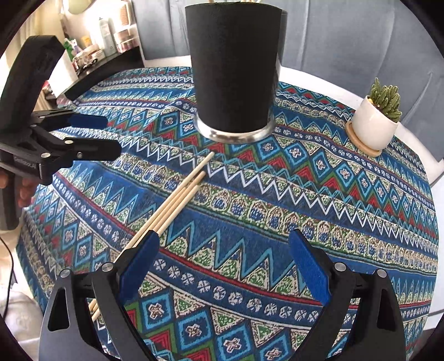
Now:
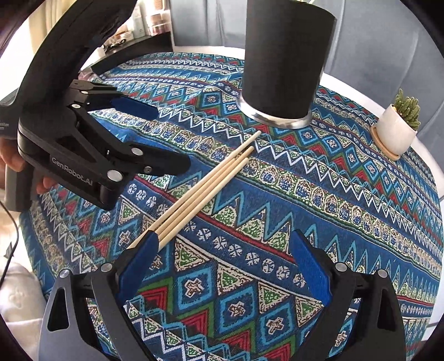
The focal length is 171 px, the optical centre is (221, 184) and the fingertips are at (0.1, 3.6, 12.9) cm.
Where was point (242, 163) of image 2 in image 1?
[193, 191]
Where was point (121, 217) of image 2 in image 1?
[94, 250]
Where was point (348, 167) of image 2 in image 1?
[315, 176]
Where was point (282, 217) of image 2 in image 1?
[233, 244]
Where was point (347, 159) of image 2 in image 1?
[315, 168]
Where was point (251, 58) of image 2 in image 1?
[199, 69]
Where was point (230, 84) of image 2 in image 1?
[188, 101]
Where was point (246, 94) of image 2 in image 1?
[200, 111]
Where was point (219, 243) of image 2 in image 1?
[173, 272]
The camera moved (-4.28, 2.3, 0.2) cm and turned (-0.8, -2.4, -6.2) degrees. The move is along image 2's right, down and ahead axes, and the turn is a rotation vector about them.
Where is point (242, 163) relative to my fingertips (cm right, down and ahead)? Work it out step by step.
In image 1: (193, 191)
Lens distortion: small
Without the rotation = (193, 191) rotated by (0.8, 2.4, 6.2) degrees = (200, 186)
Parallax in x = 200 − 242 = -42 px
Pixels from centre = 200 − 221 = -21 px
Depth = (focal length × move right − pixels from centre × move ahead) ÷ parallax = (171 × (-4.28) − (-21) × 0.2) ÷ (-42) = (-731.88 − (-4.2)) ÷ (-42) = -727.68 ÷ (-42) = 17.3 cm
Right of the camera = (x − centre x) × depth ÷ focal length = (242 − 221) × 17.3 ÷ 171 = 2.1 cm
Down from the camera = (y − centre y) × depth ÷ focal length = (163 − 184) × 17.3 ÷ 171 = -2.1 cm
Offset = (right, down, depth) − fingertips = (2.1, -2.1, 17.3) − (0.1, 3.6, 12.9) = (2.0, -5.7, 4.4) cm
Is that point where the fingertips would close? no
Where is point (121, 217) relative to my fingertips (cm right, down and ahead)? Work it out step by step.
In image 1: (94, 250)
Lens distortion: too large to triangulate
Depth by eye ≈ 14.1 cm
Right of the camera ≈ -9.6 cm
Down from the camera ≈ 3.1 cm
Offset = (right, down, depth) − fingertips = (-9.6, 3.1, 14.1) − (0.1, 3.6, 12.9) = (-9.7, -0.5, 1.2) cm
Is that point where the fingertips would close? no
